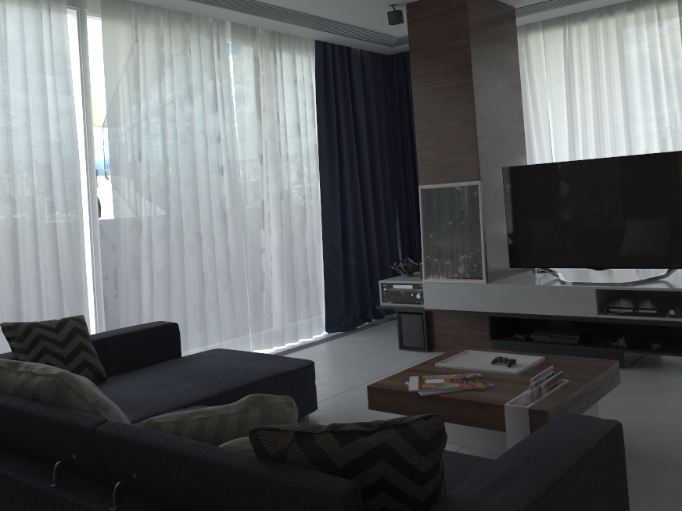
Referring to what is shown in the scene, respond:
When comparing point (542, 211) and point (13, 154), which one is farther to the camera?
point (542, 211)

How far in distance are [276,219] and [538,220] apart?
2.07 m

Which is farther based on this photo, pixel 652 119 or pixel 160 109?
pixel 652 119

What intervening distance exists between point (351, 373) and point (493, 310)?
104cm

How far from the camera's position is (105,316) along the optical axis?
464 cm

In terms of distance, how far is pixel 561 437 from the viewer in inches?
69.8

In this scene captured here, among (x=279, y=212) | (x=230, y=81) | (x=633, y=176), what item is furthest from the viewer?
(x=279, y=212)

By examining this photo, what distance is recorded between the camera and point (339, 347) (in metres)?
5.48

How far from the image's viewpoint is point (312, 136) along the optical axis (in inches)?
232

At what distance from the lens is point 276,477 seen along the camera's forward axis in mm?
1417

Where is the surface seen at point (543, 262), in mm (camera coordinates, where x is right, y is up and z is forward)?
(1360, -47, 4653)

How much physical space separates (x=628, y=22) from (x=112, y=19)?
3969 mm

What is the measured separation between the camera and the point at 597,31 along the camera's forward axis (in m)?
5.53

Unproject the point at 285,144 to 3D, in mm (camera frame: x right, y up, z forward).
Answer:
(-455, 918, 5635)

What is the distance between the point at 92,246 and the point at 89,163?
0.53m

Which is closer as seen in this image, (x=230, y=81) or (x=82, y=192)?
(x=82, y=192)

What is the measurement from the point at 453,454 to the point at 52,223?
289 centimetres

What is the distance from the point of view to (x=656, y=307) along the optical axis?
4.08m

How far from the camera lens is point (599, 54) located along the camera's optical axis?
5.55 m

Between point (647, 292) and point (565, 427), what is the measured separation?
119 inches

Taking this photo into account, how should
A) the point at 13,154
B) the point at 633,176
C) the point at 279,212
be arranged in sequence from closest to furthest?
1. the point at 13,154
2. the point at 633,176
3. the point at 279,212

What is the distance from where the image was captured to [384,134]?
6675 millimetres

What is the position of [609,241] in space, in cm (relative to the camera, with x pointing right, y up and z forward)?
(170, 9, 437)
